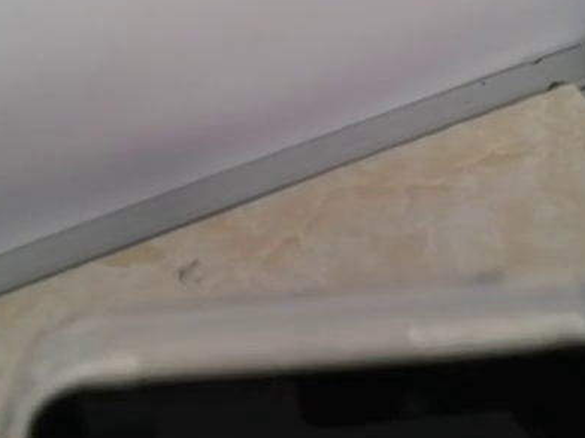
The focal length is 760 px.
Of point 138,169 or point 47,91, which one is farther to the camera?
point 138,169

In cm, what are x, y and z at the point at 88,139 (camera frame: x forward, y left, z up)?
(29.9, 8.2, 3.2)

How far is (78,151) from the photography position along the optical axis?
30.1cm

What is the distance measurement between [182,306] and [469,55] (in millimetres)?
184

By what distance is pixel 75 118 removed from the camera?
0.289 m

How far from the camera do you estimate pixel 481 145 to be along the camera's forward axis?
328mm

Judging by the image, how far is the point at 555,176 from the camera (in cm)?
31.4

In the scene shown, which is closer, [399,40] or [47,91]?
[47,91]

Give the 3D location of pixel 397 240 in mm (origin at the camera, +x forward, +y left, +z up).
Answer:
(299, -42, -9)

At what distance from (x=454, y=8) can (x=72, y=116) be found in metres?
0.173

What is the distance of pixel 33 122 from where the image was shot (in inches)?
11.09

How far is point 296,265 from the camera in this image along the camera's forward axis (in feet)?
0.970

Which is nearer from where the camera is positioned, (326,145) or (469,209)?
(469,209)

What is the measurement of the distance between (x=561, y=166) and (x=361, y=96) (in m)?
0.096

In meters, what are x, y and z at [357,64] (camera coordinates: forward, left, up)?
(0.332, -0.029, 0.068)

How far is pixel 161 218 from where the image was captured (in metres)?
0.321

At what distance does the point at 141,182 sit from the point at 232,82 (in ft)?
0.196

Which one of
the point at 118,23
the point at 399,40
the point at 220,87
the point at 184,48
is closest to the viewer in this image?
the point at 118,23

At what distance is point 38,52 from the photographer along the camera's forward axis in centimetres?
26.2

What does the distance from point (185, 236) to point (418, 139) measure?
0.362 feet

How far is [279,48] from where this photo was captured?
307 millimetres

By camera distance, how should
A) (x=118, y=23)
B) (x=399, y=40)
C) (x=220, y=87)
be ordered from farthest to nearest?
1. (x=399, y=40)
2. (x=220, y=87)
3. (x=118, y=23)

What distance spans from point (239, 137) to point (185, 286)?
7.6cm
